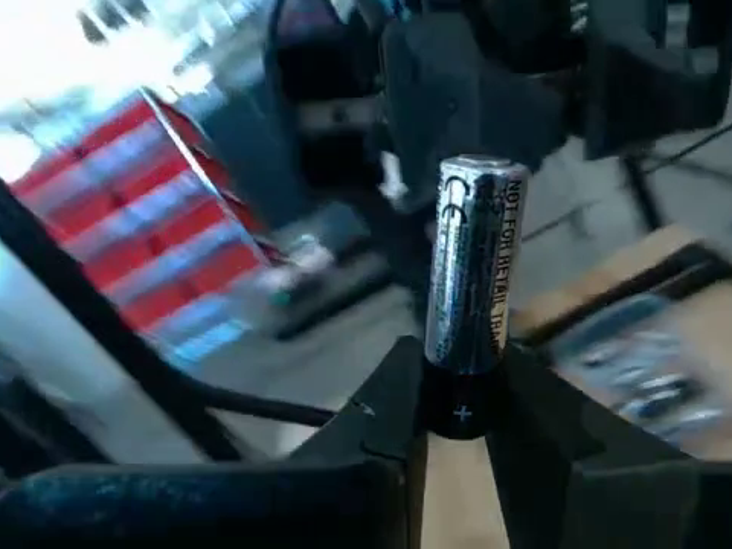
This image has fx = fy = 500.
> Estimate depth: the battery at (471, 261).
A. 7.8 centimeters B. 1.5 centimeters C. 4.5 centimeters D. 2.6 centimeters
A
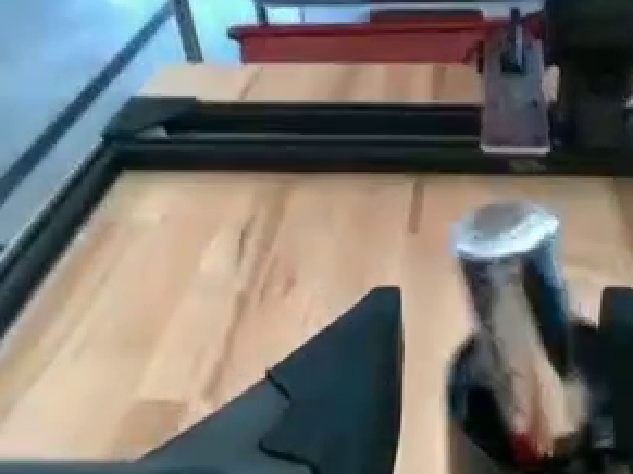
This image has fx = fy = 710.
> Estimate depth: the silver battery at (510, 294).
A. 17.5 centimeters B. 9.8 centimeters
B
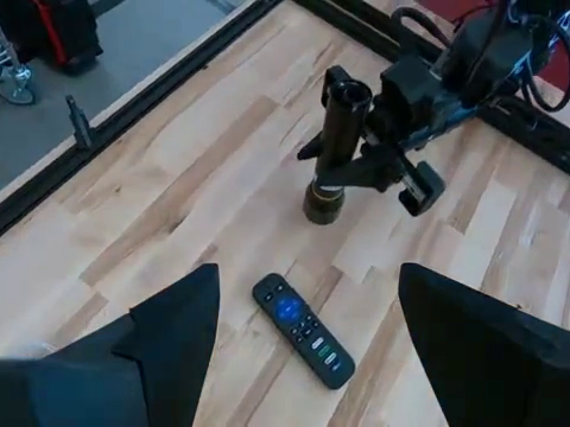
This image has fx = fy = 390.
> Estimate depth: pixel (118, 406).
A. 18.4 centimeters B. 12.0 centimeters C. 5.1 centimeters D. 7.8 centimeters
C
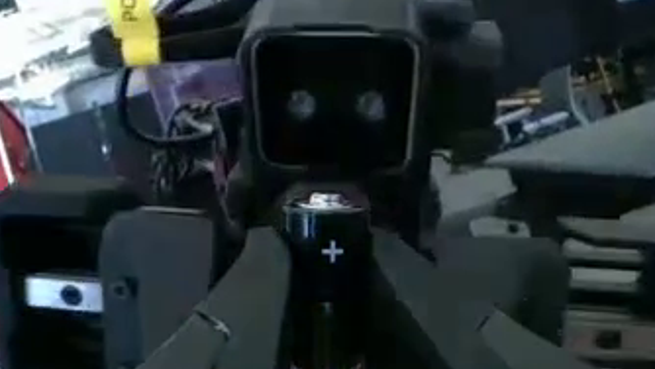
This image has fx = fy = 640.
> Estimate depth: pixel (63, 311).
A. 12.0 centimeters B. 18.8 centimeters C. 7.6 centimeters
B
